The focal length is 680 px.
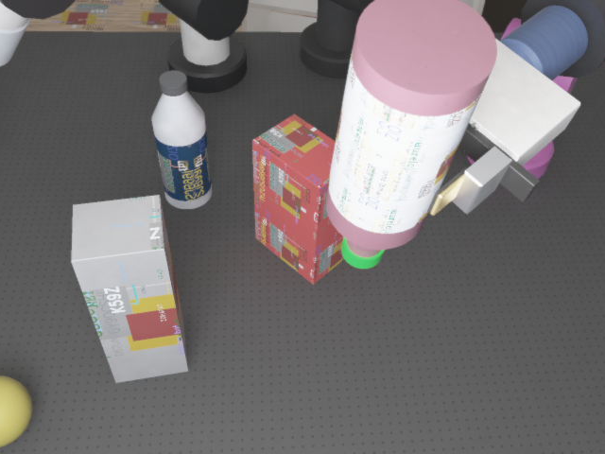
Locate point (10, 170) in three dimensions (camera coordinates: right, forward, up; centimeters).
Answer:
(-38.7, 91.2, 7.5)

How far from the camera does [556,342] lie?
76.0cm

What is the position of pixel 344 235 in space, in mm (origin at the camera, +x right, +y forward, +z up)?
(26, 414, -5)

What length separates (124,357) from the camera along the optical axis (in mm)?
681

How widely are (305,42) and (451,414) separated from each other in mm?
627

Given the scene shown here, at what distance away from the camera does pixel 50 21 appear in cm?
256.3

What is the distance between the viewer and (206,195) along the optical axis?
2.878ft

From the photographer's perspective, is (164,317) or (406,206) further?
(164,317)

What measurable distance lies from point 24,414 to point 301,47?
0.68 m

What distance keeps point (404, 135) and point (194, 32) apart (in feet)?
2.40

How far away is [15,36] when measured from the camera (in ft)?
2.29

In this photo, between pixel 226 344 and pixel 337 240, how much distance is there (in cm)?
17.2

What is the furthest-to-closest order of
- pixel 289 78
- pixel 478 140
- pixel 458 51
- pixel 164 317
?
pixel 289 78 > pixel 164 317 > pixel 478 140 > pixel 458 51

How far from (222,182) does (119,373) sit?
30.7 centimetres

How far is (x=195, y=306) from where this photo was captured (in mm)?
779

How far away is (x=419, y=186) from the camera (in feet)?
1.17

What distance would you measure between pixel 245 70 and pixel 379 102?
779mm

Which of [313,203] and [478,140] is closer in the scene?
[478,140]

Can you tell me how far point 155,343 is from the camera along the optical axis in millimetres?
673

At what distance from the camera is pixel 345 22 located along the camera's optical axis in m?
1.02

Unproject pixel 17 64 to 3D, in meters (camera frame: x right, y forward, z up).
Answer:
(-0.440, 1.063, 0.251)

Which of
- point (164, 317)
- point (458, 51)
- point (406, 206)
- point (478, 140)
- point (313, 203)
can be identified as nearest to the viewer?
point (458, 51)

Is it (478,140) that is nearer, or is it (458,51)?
(458,51)
